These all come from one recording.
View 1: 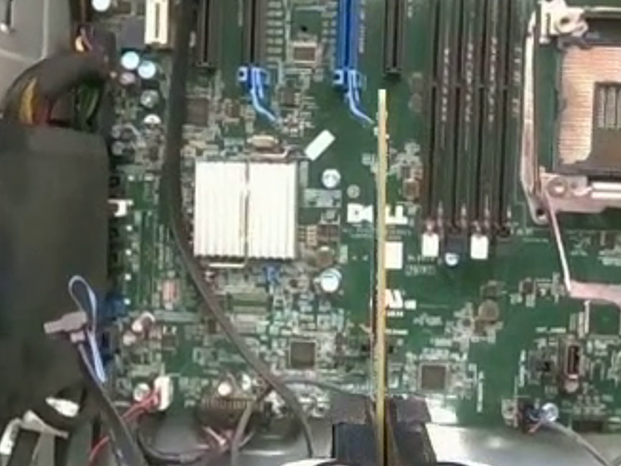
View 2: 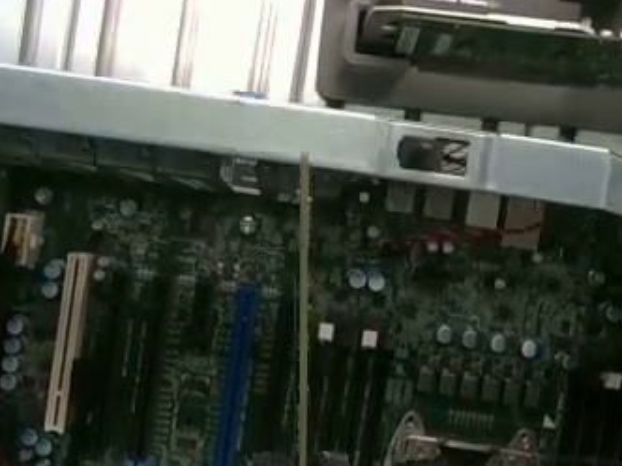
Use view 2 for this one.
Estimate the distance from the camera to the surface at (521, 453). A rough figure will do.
14 inches
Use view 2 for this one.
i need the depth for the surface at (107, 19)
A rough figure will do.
15 inches
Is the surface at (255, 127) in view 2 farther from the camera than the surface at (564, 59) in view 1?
Nope
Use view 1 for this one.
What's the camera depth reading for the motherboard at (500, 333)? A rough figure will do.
13 inches
